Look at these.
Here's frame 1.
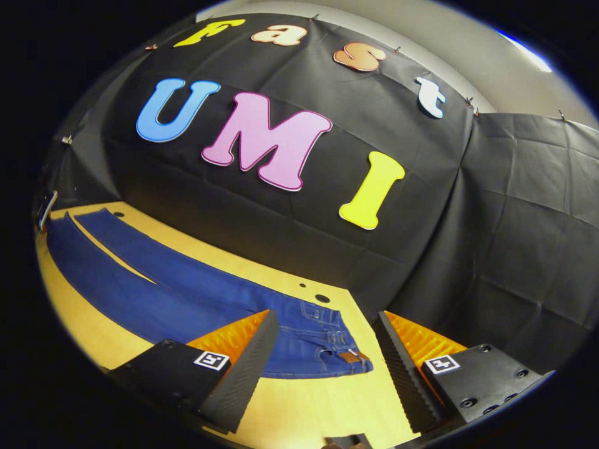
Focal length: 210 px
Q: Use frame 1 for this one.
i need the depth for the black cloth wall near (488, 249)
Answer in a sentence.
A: It's about 20.9 inches away.
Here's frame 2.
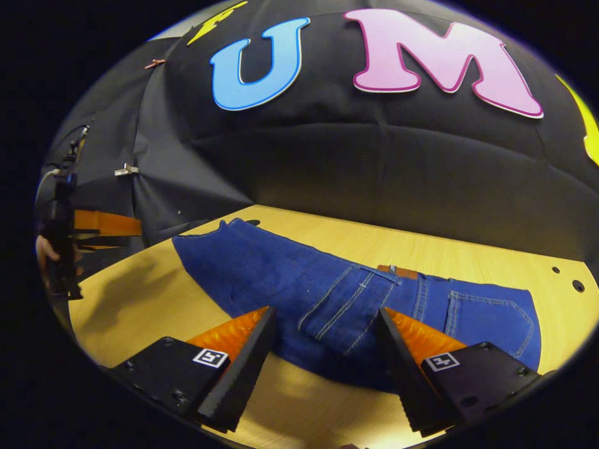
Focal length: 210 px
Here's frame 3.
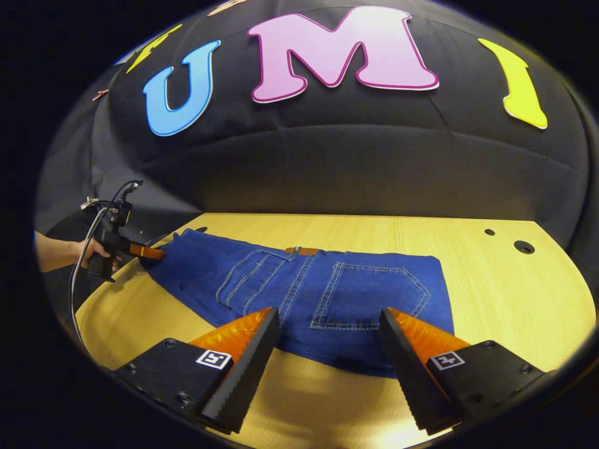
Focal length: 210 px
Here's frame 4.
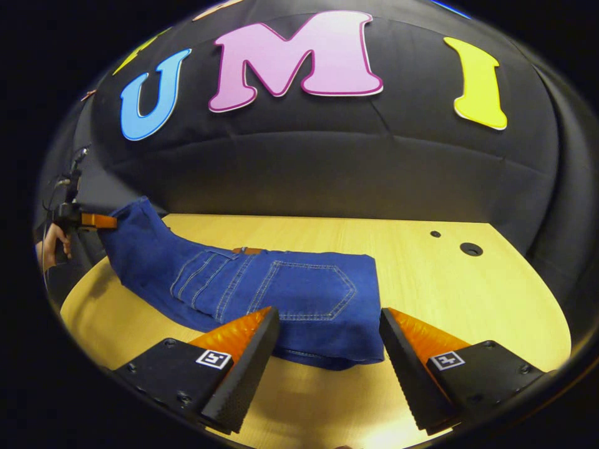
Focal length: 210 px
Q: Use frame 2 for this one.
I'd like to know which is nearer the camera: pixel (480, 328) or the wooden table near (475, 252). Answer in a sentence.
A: Pixel (480, 328) is closer to the camera.
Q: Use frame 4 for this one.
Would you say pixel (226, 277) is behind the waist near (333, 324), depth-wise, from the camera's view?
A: Yes.
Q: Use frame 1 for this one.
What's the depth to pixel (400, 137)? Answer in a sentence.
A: I'd say 23.7 inches.
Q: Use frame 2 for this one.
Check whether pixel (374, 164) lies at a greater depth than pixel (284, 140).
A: No.
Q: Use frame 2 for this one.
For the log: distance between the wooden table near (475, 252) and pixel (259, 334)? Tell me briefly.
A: Roughly 17.6 inches in a straight line.
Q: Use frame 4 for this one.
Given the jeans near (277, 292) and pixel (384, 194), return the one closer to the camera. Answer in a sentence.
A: Pretty sure it's the jeans near (277, 292).
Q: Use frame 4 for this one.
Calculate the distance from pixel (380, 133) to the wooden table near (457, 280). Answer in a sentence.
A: That's roughly 13.9 inches.
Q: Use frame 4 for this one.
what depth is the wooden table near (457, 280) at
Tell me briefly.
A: 9.7 inches or so.
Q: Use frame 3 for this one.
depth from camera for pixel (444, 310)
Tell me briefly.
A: Estimated at 6.6 inches.
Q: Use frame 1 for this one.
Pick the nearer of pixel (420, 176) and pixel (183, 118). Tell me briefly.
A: Pixel (183, 118), it seems.
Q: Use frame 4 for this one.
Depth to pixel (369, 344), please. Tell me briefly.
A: Roughly 6.8 inches.
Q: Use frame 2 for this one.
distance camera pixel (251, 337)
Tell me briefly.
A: Maybe 3.9 inches.
